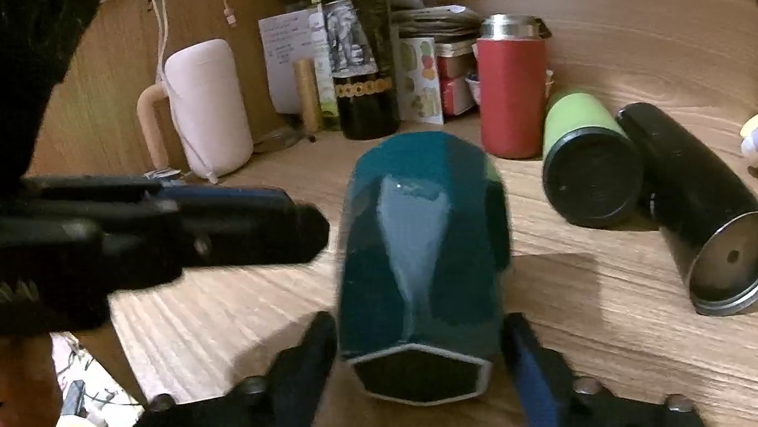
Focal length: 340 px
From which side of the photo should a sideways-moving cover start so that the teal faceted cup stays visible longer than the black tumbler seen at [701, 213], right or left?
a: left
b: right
b: right

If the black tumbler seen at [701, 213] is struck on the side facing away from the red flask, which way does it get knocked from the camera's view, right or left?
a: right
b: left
b: left

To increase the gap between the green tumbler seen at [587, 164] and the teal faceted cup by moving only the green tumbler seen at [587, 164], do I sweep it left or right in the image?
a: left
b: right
b: right

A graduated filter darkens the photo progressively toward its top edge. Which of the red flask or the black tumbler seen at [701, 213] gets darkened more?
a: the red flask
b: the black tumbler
a: the red flask

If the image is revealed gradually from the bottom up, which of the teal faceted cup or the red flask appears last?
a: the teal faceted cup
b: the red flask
b: the red flask

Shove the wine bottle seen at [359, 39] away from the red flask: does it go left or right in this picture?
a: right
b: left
b: left

